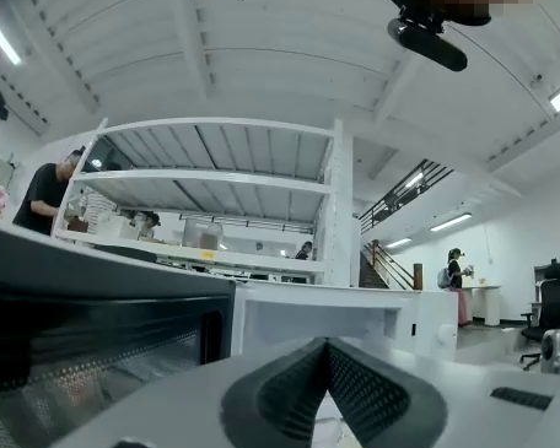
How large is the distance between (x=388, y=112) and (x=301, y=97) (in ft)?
3.073

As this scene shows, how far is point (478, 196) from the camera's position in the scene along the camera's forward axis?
236.0cm

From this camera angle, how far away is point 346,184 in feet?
4.722

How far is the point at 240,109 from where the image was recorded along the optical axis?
1.920m

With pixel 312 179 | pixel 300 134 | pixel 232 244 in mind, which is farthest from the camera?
pixel 232 244

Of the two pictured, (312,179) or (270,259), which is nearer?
(270,259)

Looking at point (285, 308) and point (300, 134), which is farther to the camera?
point (300, 134)

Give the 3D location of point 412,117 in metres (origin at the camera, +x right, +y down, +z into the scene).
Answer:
(1.421, -1.298, 1.659)

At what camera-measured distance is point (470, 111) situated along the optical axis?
4.026ft

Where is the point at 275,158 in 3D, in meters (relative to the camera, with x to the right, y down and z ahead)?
(-0.043, -0.504, 1.439)

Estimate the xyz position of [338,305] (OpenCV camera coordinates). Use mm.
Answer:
(89, 128, 263)

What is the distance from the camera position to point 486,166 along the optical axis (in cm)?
164.2

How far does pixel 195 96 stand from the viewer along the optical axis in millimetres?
1869

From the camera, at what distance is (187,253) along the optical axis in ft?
2.811

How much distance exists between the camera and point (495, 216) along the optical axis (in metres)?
2.121

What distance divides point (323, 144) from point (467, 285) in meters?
4.136

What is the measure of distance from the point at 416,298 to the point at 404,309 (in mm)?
33

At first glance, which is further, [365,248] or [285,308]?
[365,248]

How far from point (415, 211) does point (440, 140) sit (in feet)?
7.321

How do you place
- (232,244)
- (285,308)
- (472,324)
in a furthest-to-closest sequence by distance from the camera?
(232,244) → (472,324) → (285,308)

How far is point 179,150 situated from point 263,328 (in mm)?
1538

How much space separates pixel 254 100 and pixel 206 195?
4.359ft

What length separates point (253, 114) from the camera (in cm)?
193.1
